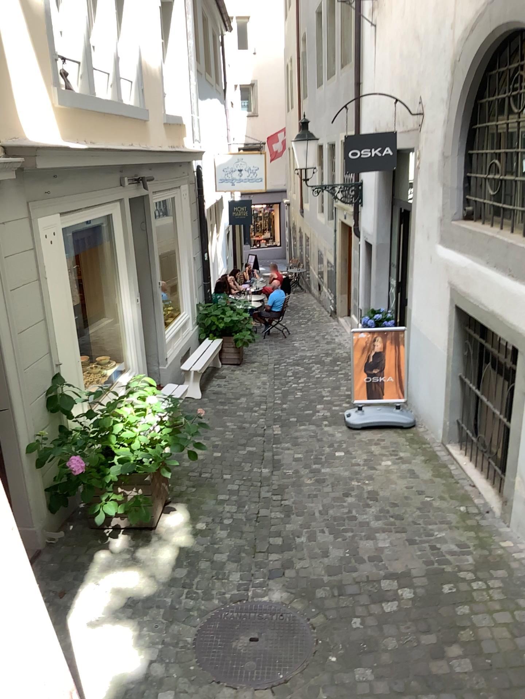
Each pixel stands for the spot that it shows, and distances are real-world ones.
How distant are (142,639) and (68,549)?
1.10 metres

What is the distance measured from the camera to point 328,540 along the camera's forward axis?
442 centimetres

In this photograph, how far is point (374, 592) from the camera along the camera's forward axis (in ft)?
12.4

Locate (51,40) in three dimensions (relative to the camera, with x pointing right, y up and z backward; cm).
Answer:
(-166, 240, -456)

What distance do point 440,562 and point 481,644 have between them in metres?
0.79

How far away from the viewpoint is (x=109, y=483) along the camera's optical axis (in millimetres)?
4535

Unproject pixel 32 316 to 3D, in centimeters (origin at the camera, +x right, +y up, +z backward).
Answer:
(-165, 22, -416)

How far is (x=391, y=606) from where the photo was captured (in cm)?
363

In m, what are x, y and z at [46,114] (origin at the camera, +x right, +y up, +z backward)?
(-1.66, 1.78, -4.45)

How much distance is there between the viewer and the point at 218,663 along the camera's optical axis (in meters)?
3.31

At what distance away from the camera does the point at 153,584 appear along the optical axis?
3959 millimetres

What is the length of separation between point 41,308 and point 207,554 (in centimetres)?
219

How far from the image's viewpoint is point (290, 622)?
360 centimetres

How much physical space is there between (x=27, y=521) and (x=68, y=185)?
2649 millimetres

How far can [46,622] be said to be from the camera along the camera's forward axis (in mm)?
2365

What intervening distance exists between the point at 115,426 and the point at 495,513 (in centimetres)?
297

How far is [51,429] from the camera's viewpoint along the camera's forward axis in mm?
4457
